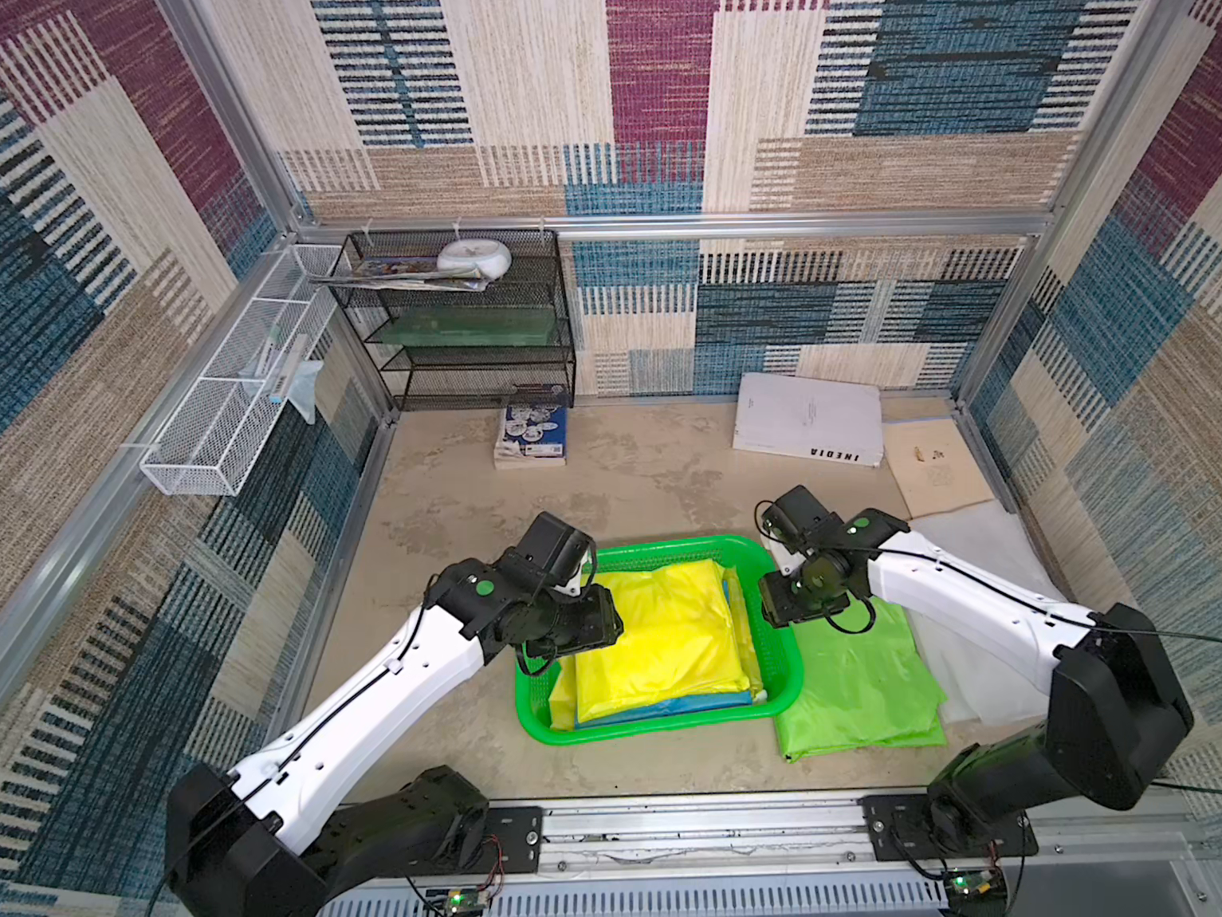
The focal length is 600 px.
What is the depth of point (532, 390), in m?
1.199
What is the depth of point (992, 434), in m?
1.186
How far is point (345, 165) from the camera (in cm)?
88.4
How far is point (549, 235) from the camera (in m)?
0.941
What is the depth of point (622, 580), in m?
0.894
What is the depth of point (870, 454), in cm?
109.9
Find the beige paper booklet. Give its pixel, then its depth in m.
(935, 468), 1.112 m
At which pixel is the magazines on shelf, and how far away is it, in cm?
(414, 272), 94.7 cm
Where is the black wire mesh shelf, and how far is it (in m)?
(474, 314), 1.085 m
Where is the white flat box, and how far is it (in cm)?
(844, 423), 113.4 cm
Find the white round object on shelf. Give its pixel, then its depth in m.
(493, 258), 0.902 m
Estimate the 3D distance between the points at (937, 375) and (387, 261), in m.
1.052
